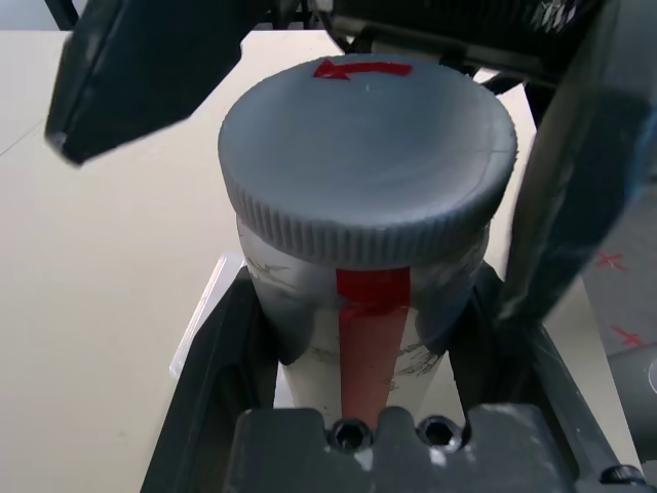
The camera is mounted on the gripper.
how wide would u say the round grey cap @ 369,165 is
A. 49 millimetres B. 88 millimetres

A

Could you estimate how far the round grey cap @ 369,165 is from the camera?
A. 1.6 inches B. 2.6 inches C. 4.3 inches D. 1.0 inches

B

